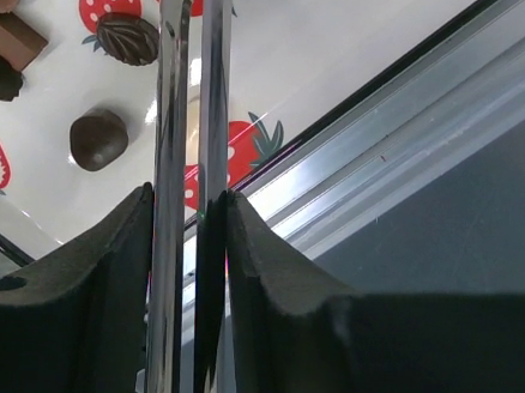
Query: More than 7.2 centimeters wide: is that true of the chocolate near (97, 133)? True or false?
Result: False
